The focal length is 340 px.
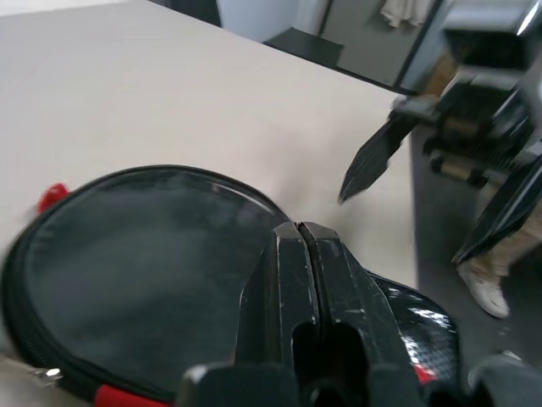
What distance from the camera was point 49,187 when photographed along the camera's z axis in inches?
9.63

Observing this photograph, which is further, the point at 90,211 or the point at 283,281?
the point at 90,211

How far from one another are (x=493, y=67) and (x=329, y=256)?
0.174 m

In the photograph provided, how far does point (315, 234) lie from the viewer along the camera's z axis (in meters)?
0.081

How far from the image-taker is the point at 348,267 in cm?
7.1

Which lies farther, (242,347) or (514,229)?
(514,229)

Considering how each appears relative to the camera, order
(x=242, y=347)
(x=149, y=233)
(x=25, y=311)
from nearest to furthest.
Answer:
1. (x=242, y=347)
2. (x=25, y=311)
3. (x=149, y=233)

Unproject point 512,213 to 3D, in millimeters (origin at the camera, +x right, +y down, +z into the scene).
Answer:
(118, 4, 161)

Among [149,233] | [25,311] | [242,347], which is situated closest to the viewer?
[242,347]

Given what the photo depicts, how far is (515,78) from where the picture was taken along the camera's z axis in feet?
0.572

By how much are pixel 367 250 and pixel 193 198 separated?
0.165 metres

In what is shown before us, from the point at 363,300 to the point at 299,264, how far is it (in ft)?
0.049

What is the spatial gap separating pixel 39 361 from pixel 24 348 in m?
0.011

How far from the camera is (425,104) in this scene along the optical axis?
20.3 centimetres

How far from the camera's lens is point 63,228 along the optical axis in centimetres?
20.0

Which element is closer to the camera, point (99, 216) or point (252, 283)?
point (252, 283)

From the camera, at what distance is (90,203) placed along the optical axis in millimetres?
214

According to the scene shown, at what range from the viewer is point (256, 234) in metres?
0.245

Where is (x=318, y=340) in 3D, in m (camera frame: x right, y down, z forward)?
(0.008, 0.025, 0.060)

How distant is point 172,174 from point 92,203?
59mm

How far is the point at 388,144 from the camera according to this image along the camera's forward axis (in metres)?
0.216

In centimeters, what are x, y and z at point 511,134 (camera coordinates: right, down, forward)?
(12.6, -3.7, 17.3)

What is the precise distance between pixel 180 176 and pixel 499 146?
0.675 ft
